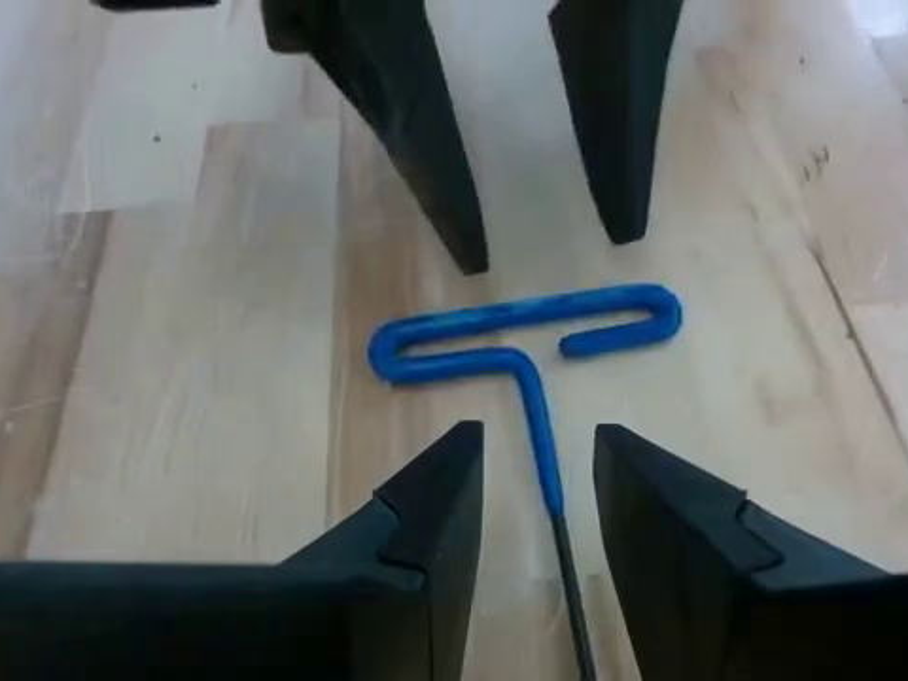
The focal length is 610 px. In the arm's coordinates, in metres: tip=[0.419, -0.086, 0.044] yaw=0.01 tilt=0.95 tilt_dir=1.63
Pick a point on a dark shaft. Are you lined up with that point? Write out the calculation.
Dark shaft: at (574, 594)
Going straight down, the gripper lands at: (539, 514)
Gap right in the image ≈ 0.007 m
Gap up in the image ≈ -0.017 m
Image right, in the arm's axes = (cos(yaw), sin(yaw)) = (cos(0.01), sin(0.01)) = (1.000, 0.010)
Image up, in the arm's axes = (-sin(yaw), cos(yaw)) = (-0.010, 1.000)
Move = gap right × image right + gap up × image up = 0.007 × (1.000, 0.010) + (-0.017) × (-0.010, 1.000) = (0.007, -0.017) m
Goal = tip + move = (0.419, -0.086) + (0.007, -0.017) = (0.426, -0.103) m
Distance to move = √(0.007² + (-0.017)²) = 0.018 m
Lined up (within 0.02 m)? 0.018 < 0.02, so yes
